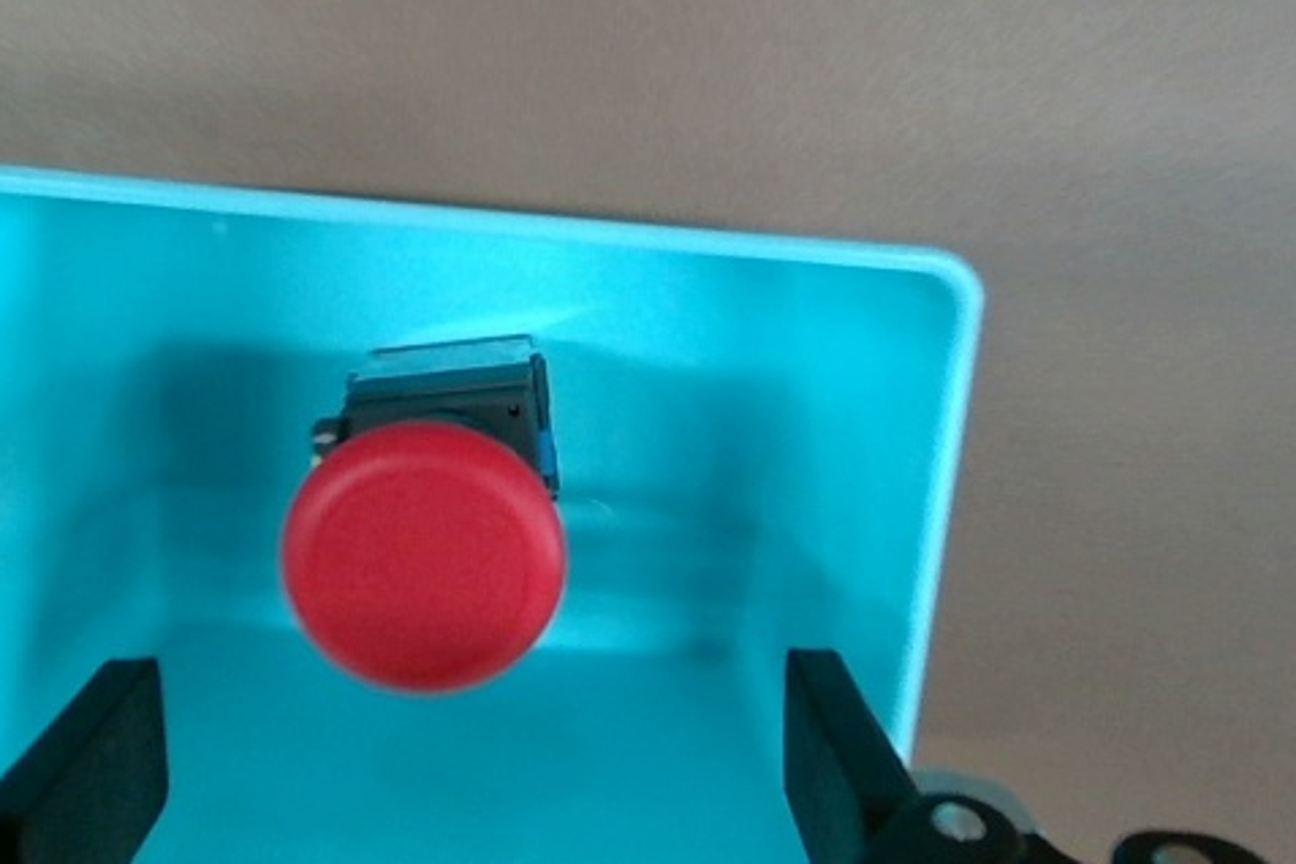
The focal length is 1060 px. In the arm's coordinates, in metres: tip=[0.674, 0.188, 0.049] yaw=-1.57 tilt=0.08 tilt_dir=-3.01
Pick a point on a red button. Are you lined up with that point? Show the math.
Red button: at (422, 555)
Spot straight below the gripper: (494, 526)
Gap right in the image ≈ -0.006 m
Gap up in the image ≈ 0.028 m, ignoring height (the point only appears below the landing spot because of the viewpoint)
Image right, in the arm's axes = (cos(yaw), sin(yaw)) = (cos(-1.57), sin(-1.57)) = (0.001, -1.000)
Image up, in the arm's axes = (-sin(yaw), cos(yaw)) = (1.000, 0.001)
Move = gap right × image right + gap up × image up = -0.006 × (0.001, -1.000) + 0.028 × (1.000, 0.001) = (0.028, 0.006) m
Target = tip + move = (0.674, 0.188) + (0.028, 0.006) = (0.702, 0.194) m
Distance to move = √(0.028² + 0.006²) = 0.029 m
Lined up (within 0.02 m)? 0.029 ≥ 0.02, so no
